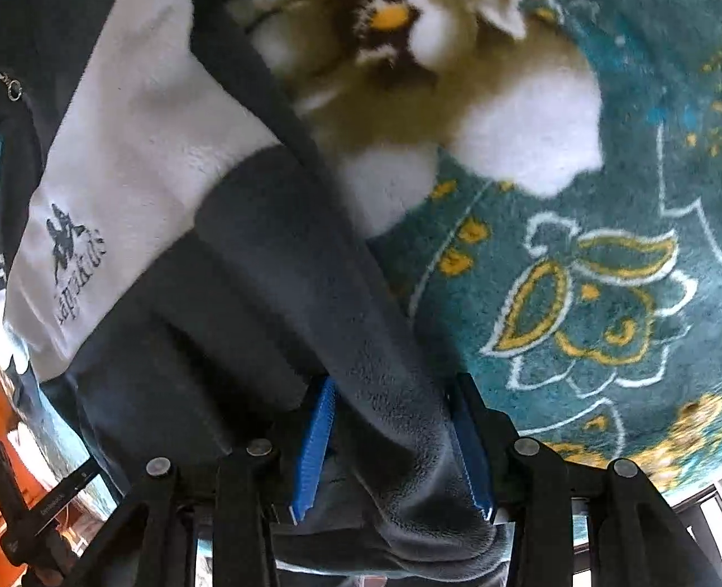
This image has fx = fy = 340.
[INFO] true distance the surface at (320,121) to the surface at (105,367) (cm): 14.9
[INFO] the surface at (531,80) distance from the surface at (682,260) (cm): 8.0
[INFO] Euclidean distance the surface at (572,99) to the surface at (357,454) (cm): 13.5
[INFO] distance camera to the surface at (531,80) (cm): 7.8
[INFO] the surface at (151,477) distance from lens (cm): 6.3
[INFO] closer: the surface at (105,367) or the surface at (682,260): surface at (682,260)
[INFO] the surface at (572,99) depth from viewpoint (cm): 7.6
[INFO] the surface at (357,454) range from camera (cm): 11.1
